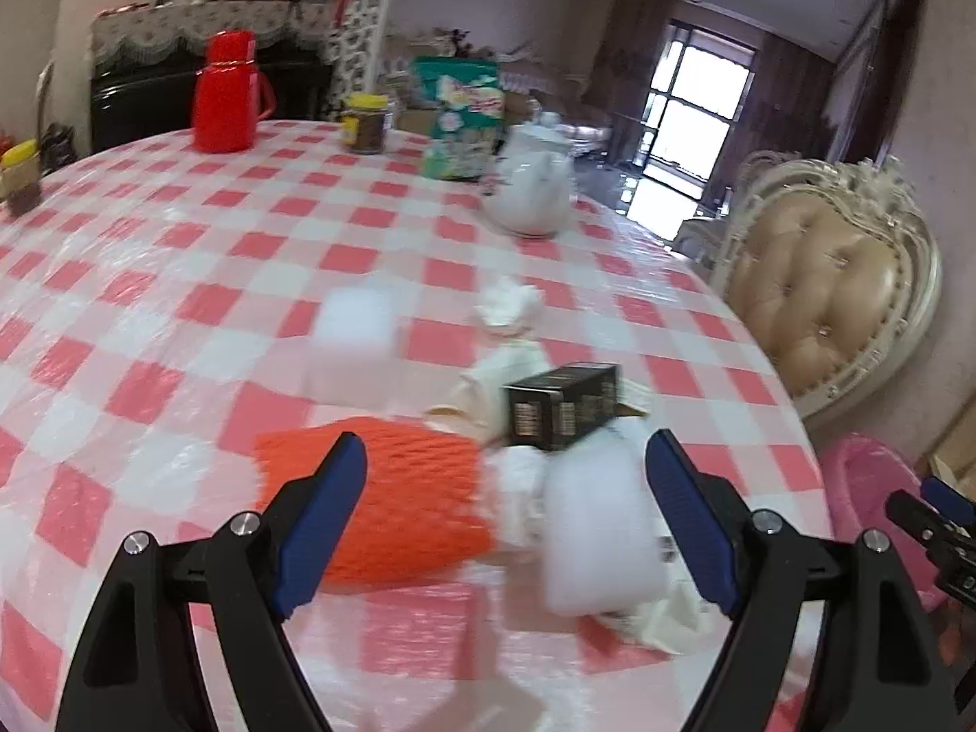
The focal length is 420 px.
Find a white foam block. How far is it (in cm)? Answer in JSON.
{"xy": [354, 333], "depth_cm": 24.7}
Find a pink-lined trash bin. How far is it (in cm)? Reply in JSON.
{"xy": [854, 466], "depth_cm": 37.3}
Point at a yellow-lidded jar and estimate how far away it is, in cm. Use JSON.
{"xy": [365, 113], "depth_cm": 67.2}
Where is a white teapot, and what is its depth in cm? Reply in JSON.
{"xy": [529, 193], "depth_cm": 51.3}
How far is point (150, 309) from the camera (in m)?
0.28
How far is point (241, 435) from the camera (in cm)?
22.7
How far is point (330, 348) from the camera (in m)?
0.24
